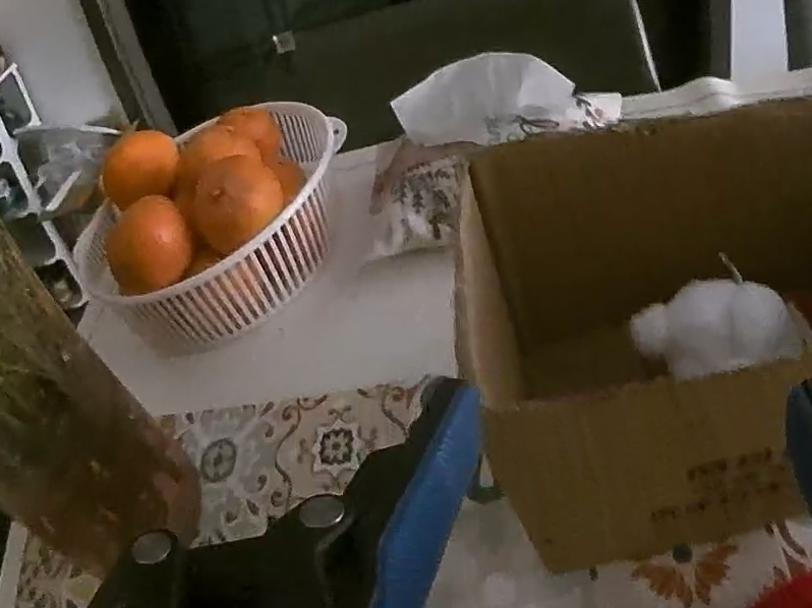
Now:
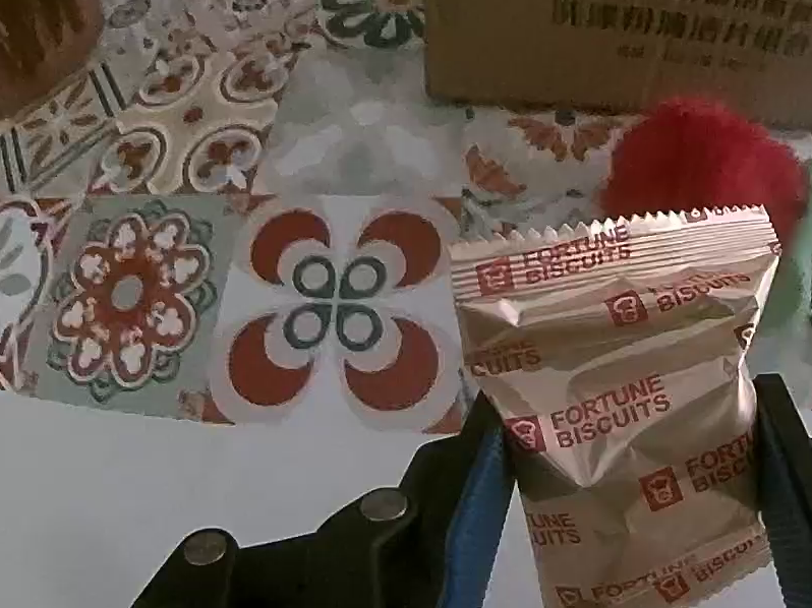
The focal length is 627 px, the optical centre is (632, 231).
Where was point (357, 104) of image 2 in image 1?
[486, 580]
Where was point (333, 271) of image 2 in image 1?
out of view
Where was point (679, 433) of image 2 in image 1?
out of view
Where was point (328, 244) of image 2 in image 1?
out of view
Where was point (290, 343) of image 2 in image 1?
out of view
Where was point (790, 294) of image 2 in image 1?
out of view
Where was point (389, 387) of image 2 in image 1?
out of view
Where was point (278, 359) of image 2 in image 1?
out of view
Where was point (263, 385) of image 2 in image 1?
out of view
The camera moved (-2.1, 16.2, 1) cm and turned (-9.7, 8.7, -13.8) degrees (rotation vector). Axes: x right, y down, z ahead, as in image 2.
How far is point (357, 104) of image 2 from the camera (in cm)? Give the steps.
In image 1: (486, 580)
Lens distortion: too large to triangulate
Depth by eye ≈ 27.3 cm
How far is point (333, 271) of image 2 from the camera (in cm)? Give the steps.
In image 1: out of view, so can't triangulate
Depth by eye ≈ 21.8 cm
